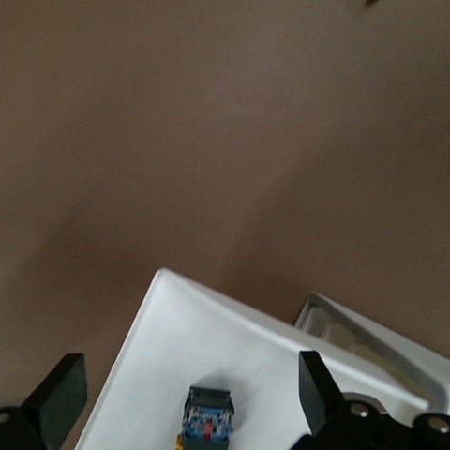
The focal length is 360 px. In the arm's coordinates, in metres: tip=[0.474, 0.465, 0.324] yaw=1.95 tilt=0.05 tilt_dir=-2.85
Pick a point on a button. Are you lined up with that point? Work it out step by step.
Button: at (207, 415)
Going straight down, the gripper lands at: (200, 299)
Offset right in the picture ≈ 0.004 m
Offset up in the picture ≈ -0.078 m
Picture right, in the arm's axes = (cos(yaw), sin(yaw)) = (cos(1.95), sin(1.95)) = (-0.370, 0.929)
Picture up, in the arm's axes = (-sin(yaw), cos(yaw)) = (-0.929, -0.370)
Move = offset right × picture right + offset up × picture up = 0.004 × (-0.370, 0.929) + (-0.078) × (-0.929, -0.370) = (0.071, 0.033) m
Goal = tip + move = (0.474, 0.465) + (0.071, 0.033) = (0.545, 0.498) m
Distance to move = √(0.071² + 0.033²) = 0.078 m
Lined up (within 0.02 m)? 0.078 ≥ 0.02, so no
